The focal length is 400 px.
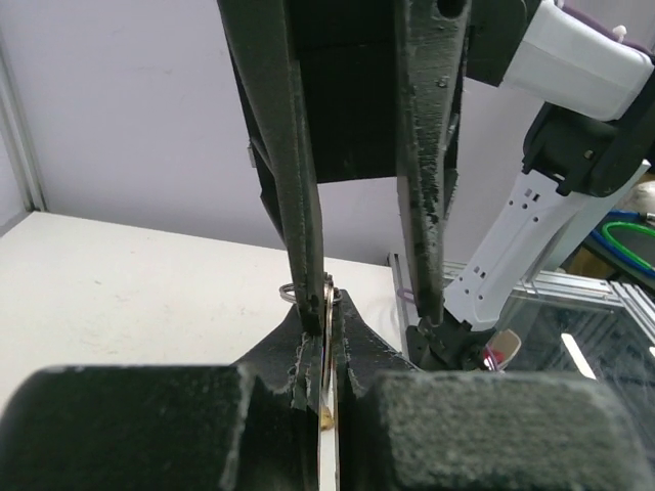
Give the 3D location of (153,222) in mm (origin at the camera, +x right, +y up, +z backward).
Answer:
(-361, 56, -824)

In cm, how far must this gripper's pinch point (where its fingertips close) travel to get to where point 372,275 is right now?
63.1

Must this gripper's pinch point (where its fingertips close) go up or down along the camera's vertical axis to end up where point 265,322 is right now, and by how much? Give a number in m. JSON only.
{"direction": "down", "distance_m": 0.098}

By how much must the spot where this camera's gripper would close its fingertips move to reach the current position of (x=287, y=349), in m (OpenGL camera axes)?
(-0.009, -0.004, 0.062)

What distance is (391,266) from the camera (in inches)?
32.04

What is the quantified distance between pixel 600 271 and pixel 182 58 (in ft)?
3.651

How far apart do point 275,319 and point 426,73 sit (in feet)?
1.885

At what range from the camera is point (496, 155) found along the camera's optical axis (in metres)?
0.714

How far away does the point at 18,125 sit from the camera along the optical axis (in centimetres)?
70.3

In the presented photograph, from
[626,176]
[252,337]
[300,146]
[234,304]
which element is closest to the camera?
[300,146]

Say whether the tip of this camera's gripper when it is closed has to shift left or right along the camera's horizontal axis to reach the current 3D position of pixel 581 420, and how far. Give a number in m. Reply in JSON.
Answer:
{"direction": "right", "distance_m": 0.020}

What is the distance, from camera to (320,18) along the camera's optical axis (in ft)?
0.385

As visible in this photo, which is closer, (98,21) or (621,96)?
(621,96)

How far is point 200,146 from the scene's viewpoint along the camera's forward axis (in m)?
0.725

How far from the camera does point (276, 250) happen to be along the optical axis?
0.791 metres

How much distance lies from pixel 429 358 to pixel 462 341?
0.250 ft

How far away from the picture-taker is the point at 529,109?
2.180 ft

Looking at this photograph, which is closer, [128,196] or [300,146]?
[300,146]

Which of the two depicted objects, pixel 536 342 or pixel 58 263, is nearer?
pixel 58 263

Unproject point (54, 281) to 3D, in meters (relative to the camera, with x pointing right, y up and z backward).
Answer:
(-0.433, -0.051, -0.630)

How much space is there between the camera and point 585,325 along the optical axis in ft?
2.516

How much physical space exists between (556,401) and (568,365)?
77.2 centimetres

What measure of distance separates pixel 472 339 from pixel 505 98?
410mm

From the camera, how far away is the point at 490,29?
0.226 metres

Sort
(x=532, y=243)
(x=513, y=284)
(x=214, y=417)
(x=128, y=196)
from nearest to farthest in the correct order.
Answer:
(x=214, y=417), (x=532, y=243), (x=513, y=284), (x=128, y=196)

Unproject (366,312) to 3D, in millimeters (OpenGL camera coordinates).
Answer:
(67, -108, -690)
